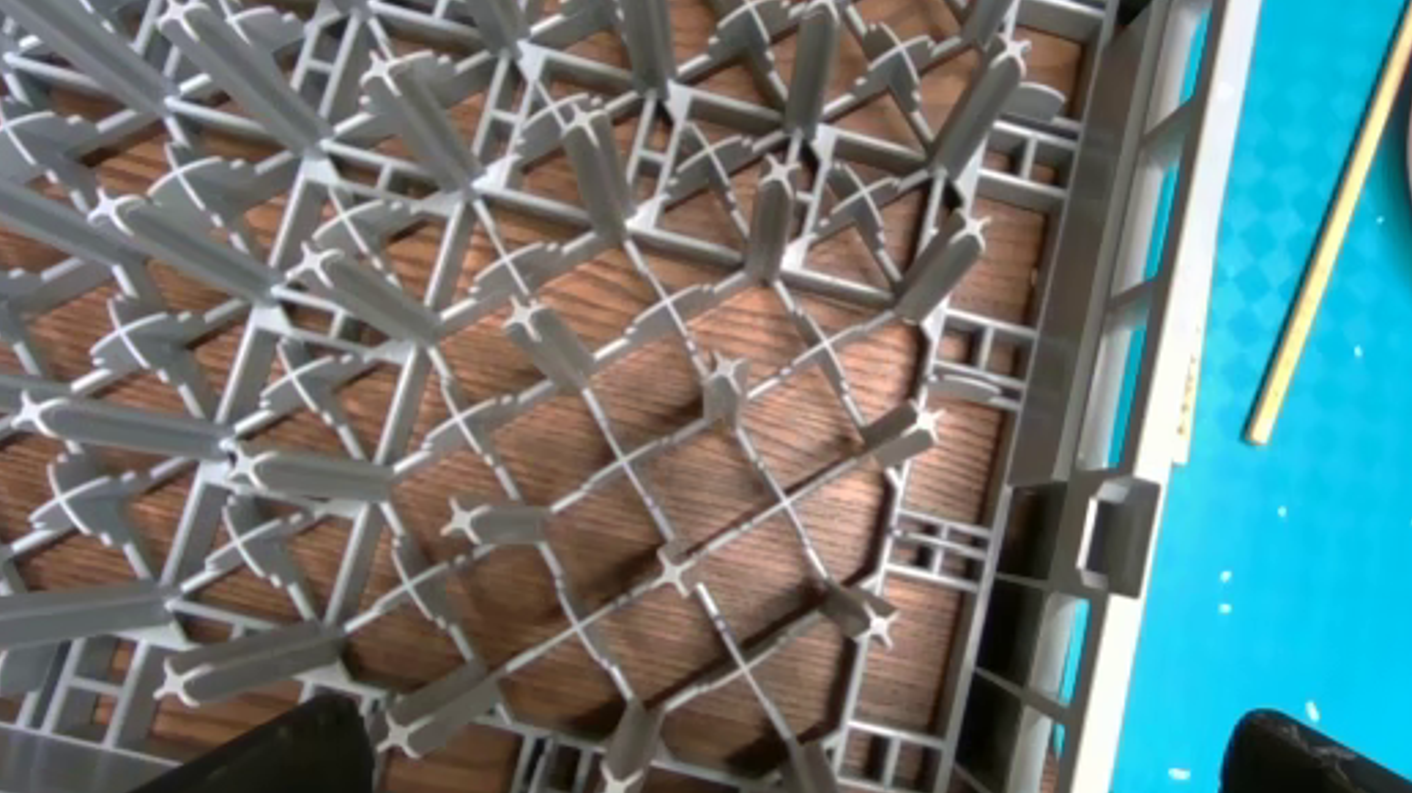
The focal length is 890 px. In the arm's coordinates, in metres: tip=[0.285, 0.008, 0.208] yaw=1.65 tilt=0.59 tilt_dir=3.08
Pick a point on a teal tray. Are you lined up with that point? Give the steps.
Teal tray: at (1290, 622)
Where the gripper would land: (736, 606)
Gap right in the image ≈ 0.200 m
Gap up in the image ≈ -0.005 m
Image right, in the arm's axes = (cos(yaw), sin(yaw)) = (cos(1.65), sin(1.65)) = (-0.079, 0.997)
Image up, in the arm's axes = (-sin(yaw), cos(yaw)) = (-0.997, -0.079)
Move = gap right · image right + gap up · image up = 0.200 · (-0.079, 0.997) + (-0.005) · (-0.997, -0.079) = (-0.011, 0.200) m
New position = tip + move = (0.285, 0.008) + (-0.011, 0.200) = (0.274, 0.208) m
Distance to move = √((-0.011)² + 0.200²) = 0.200 m
Lined up (within 0.02 m)? 0.200 ≥ 0.02, so no
